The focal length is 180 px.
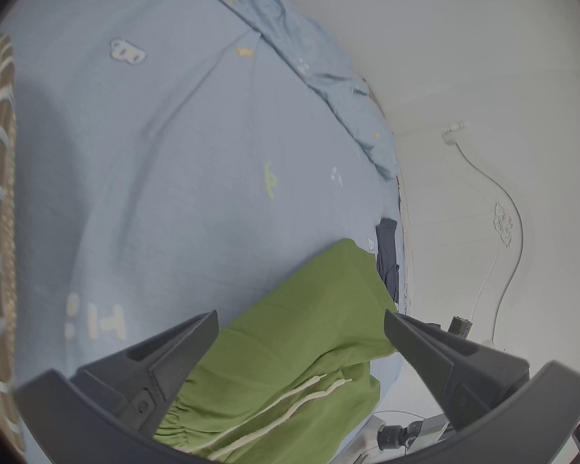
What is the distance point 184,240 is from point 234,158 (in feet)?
0.351

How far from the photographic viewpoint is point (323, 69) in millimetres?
355

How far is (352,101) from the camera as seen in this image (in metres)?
0.453

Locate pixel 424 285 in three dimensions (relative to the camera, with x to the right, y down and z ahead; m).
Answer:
(0.676, 0.278, 0.762)

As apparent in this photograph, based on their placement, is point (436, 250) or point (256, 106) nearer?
point (256, 106)

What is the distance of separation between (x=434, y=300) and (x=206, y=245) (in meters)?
1.010

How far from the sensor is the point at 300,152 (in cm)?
29.6

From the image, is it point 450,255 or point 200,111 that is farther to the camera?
point 450,255

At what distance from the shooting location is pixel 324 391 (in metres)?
0.198

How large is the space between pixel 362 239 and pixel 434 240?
0.668 m

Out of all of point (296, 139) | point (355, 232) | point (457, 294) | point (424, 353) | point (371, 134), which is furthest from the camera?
point (457, 294)

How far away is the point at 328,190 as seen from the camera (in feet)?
1.125

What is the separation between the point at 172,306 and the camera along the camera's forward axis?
0.430 feet

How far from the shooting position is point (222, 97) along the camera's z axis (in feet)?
0.619

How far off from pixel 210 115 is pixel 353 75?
1.859ft

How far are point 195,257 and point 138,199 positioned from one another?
7.0 centimetres

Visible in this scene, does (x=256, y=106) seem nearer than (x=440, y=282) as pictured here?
Yes

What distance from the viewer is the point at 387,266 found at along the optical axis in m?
0.550

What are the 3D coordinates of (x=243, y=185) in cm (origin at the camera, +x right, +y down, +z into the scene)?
(-5.4, -5.3, 20.2)

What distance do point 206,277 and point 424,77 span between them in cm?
185.8

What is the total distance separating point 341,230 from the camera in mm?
361

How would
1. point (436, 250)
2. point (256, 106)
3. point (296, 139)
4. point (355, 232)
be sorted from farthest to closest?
point (436, 250) > point (355, 232) > point (296, 139) > point (256, 106)

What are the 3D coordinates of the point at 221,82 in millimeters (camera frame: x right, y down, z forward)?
(-94, -195, 188)
